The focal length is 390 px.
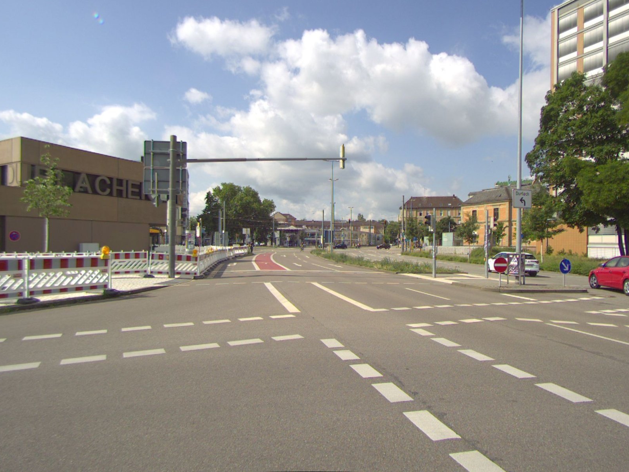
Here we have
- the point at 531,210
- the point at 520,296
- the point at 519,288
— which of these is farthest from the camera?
the point at 531,210

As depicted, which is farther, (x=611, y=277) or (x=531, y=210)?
(x=531, y=210)

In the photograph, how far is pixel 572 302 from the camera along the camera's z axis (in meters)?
11.2

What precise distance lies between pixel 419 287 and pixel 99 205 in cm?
2415

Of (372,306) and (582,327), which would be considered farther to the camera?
(372,306)

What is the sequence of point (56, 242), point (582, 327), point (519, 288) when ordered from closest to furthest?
point (582, 327) → point (519, 288) → point (56, 242)

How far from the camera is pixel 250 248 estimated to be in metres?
54.0

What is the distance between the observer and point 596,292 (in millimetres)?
13477

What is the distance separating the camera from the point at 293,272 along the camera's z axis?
19.1m

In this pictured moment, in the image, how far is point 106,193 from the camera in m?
28.6

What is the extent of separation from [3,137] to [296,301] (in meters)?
25.0

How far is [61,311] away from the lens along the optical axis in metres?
8.25

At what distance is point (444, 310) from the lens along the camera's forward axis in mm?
8939

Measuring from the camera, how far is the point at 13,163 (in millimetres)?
23600

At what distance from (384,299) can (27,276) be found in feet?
36.3

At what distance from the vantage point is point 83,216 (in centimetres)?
2685

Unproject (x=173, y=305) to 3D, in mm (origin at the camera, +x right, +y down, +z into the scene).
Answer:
(-3328, 1576, 9145)

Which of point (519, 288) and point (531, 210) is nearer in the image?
point (519, 288)

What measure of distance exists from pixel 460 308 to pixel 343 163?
11.7 metres

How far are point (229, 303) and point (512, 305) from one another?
7261 millimetres

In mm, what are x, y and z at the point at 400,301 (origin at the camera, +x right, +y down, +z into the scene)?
(2237, 1659, 10147)

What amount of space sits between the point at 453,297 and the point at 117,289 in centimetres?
996

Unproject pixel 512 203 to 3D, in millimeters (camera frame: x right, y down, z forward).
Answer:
(8221, -1307, 16095)
